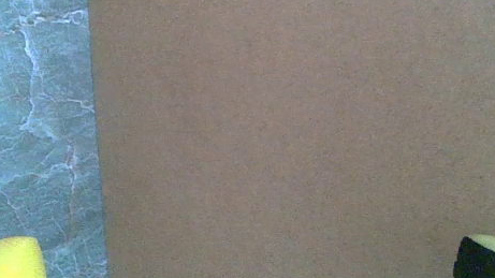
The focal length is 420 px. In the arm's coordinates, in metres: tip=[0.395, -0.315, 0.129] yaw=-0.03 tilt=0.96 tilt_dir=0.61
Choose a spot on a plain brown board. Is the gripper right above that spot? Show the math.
Plain brown board: pixel (341, 30)
Spot straight below the gripper: (42, 201)
Gap right in the image ≈ 0.032 m
Gap up in the image ≈ 0.055 m
Image right, in the arm's axes = (cos(yaw), sin(yaw)) = (cos(-0.03), sin(-0.03)) = (1.000, -0.030)
Image up, in the arm's axes = (-sin(yaw), cos(yaw)) = (0.030, 1.000)
Move = gap right × image right + gap up × image up = 0.032 × (1.000, -0.030) + 0.055 × (0.030, 1.000) = (0.034, 0.054) m
Goal = tip + move = (0.395, -0.315) + (0.034, 0.054) = (0.429, -0.261) m
Length of the move = √(0.034² + 0.054²) = 0.064 m
Lined up (within 0.02 m)? 0.064 ≥ 0.02, so no
